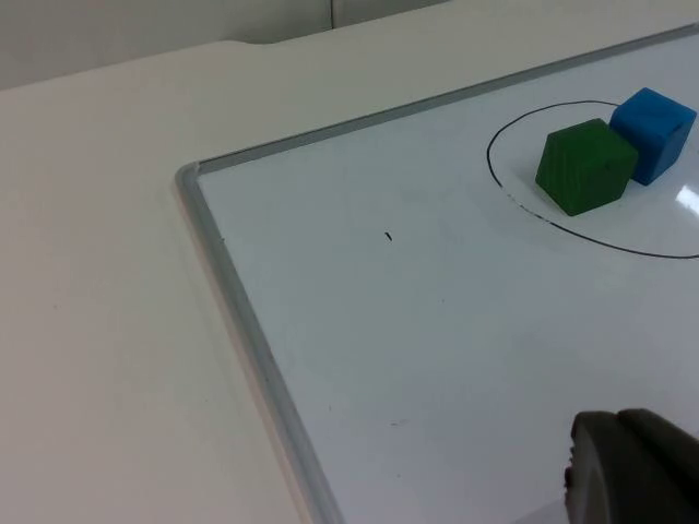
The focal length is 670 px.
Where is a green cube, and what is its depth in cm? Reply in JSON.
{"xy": [588, 163], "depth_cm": 50.1}
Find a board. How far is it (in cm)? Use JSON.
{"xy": [433, 319], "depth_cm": 47.0}
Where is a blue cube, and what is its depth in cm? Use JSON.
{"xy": [651, 120], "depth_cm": 53.1}
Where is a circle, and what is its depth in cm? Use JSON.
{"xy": [651, 223], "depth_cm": 53.2}
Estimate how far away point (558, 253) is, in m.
0.511
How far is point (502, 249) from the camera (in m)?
0.514
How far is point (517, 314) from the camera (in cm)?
47.2
